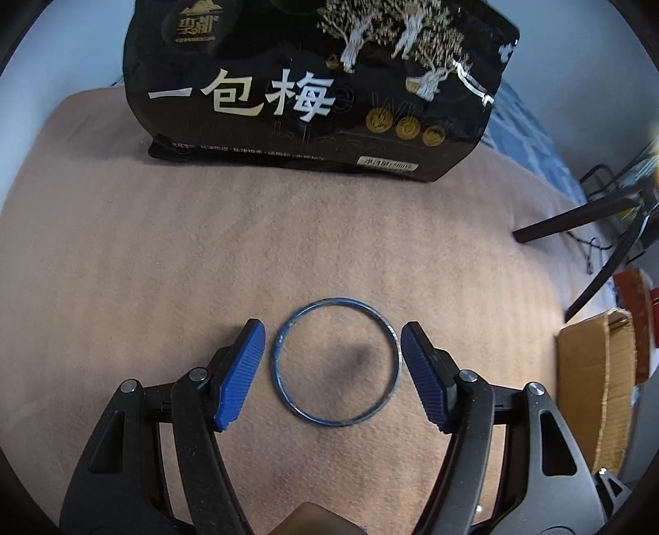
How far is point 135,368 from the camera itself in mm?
96

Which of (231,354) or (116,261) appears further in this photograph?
(116,261)

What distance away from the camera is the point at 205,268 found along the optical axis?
5.06 inches

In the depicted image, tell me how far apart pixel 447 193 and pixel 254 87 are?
17.0 cm

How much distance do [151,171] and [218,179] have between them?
57 mm

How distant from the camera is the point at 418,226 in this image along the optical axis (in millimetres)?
174

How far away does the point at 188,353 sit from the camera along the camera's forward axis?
0.109 meters

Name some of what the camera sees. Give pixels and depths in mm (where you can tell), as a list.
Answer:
- black snack bag (313,95): 121 mm
- thin blue bangle (338,299)
- tan cloth (124,288): 110 mm

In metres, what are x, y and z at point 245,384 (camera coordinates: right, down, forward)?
(-0.033, 0.048, 0.085)

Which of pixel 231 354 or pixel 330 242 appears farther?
pixel 330 242

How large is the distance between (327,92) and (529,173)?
13.25 inches

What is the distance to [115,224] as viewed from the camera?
122 millimetres

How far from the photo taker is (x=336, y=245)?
153 mm

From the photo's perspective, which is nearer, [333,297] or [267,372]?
[267,372]

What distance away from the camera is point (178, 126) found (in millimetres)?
121

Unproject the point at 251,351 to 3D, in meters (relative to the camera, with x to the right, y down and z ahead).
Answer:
(-0.033, 0.038, 0.097)

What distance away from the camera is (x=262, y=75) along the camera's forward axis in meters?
0.107

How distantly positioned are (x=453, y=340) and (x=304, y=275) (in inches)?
4.06
